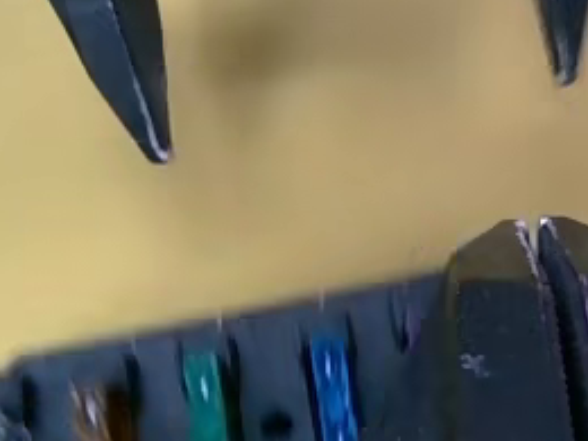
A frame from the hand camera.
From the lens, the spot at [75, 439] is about 13.5 cm away.
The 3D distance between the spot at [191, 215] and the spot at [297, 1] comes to 5.2 cm.
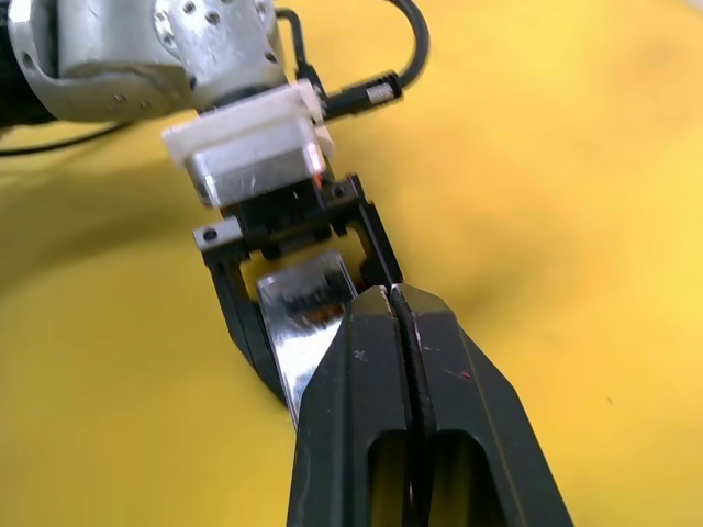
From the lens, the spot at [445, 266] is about 21.0 cm away.
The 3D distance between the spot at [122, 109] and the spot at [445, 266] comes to 17.2 cm.
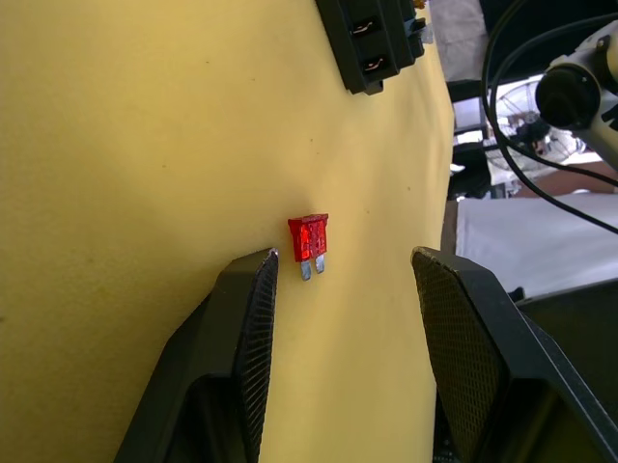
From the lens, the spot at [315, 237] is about 11.8 cm away.
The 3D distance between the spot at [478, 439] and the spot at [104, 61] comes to 9.3 cm.
